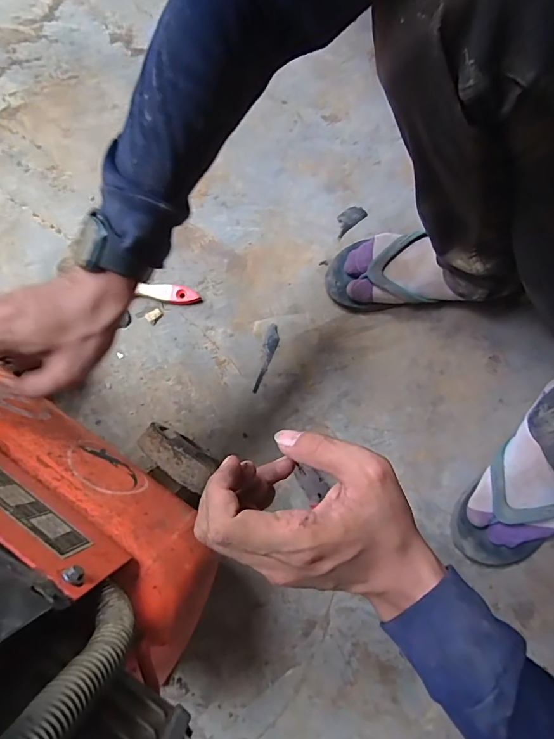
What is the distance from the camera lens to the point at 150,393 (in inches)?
22.79

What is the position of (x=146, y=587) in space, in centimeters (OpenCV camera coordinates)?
(-9.4, 15.7, 30.0)

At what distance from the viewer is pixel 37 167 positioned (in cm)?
64.8

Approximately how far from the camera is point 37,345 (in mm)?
298

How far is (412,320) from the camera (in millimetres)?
606

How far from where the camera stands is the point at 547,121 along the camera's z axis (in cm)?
24.3

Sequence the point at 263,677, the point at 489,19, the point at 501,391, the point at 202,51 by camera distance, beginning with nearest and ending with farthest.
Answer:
the point at 489,19, the point at 202,51, the point at 263,677, the point at 501,391

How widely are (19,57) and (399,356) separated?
0.80 metres

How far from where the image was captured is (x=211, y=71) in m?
0.27

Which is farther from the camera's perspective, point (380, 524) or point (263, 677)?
point (263, 677)

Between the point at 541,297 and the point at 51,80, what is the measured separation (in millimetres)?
810

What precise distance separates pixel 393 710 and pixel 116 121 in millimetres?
930

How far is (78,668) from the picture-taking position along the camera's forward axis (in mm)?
183

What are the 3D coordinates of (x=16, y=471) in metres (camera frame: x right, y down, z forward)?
(-0.195, 0.076, 0.311)

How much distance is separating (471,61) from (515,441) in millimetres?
451

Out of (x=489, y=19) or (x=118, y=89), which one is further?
(x=118, y=89)

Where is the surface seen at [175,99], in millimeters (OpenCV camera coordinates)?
(-66, -176, 271)

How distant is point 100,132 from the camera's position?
66.6cm

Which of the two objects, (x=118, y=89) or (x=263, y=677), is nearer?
(x=263, y=677)

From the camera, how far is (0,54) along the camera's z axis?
70.0 cm

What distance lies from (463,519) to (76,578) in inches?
18.38

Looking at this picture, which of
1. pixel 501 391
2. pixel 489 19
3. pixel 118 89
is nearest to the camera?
pixel 489 19

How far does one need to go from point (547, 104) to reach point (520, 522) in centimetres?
45.9
